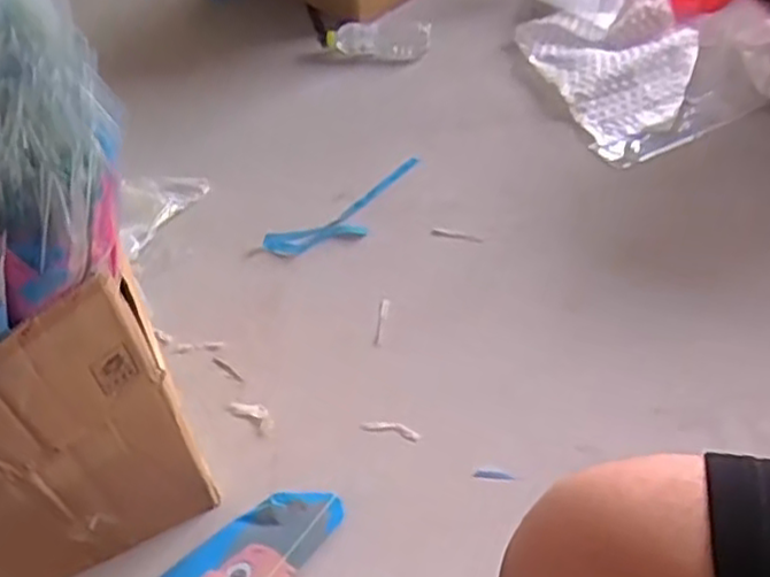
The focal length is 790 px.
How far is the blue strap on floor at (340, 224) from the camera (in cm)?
142.0
